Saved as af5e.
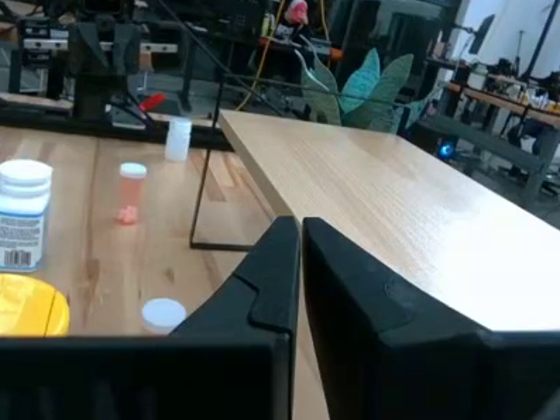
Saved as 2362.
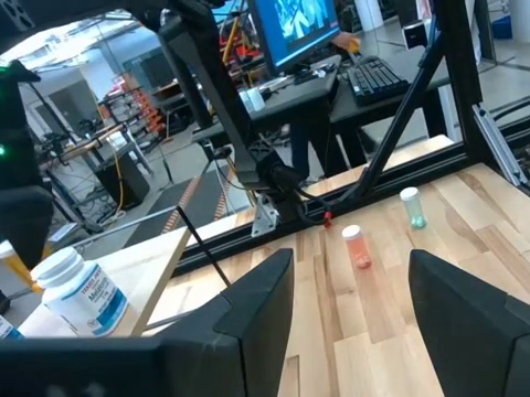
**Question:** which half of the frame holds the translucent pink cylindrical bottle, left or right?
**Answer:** right

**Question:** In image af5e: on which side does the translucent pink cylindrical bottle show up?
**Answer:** left

